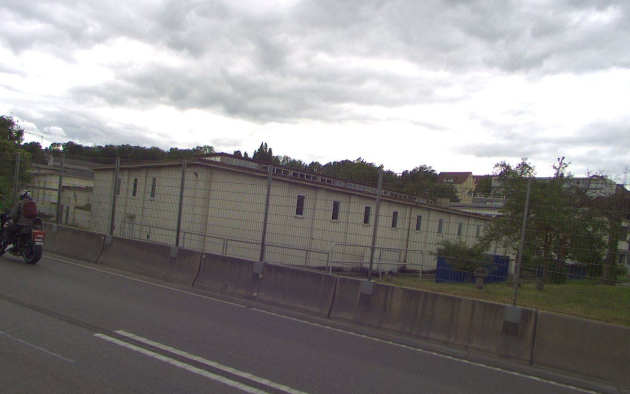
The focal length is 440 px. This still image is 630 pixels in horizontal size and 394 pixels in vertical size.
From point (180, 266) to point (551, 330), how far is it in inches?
308

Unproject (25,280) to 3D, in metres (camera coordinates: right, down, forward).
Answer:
(-5.54, 1.52, 7.96)

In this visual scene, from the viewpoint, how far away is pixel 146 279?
10.4 meters

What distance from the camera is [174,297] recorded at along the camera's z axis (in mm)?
8557

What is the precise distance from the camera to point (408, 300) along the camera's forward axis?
8243mm

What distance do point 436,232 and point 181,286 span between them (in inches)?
1461

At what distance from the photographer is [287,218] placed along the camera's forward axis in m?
31.1

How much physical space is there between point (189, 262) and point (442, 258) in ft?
83.4

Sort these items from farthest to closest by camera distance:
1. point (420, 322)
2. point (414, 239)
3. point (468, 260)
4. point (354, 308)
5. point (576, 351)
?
point (414, 239) → point (468, 260) → point (354, 308) → point (420, 322) → point (576, 351)

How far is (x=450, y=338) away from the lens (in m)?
7.74

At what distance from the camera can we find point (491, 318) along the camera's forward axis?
7637 mm

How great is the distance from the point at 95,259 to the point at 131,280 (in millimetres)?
2583

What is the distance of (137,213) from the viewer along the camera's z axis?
107 feet

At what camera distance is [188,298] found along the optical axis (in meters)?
8.62

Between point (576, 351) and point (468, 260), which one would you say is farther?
point (468, 260)

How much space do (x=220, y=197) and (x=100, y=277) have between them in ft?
58.2

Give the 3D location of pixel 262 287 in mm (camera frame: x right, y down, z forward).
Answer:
(-1154, 1914, 9528)

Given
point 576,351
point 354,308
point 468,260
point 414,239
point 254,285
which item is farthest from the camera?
point 414,239

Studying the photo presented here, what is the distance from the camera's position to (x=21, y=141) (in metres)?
34.9

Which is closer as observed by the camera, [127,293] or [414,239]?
[127,293]

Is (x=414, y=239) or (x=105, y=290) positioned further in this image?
(x=414, y=239)

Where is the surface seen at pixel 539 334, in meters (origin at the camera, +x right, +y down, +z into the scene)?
(3.61, 2.15, 7.33)

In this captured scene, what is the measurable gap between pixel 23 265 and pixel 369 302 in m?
8.00
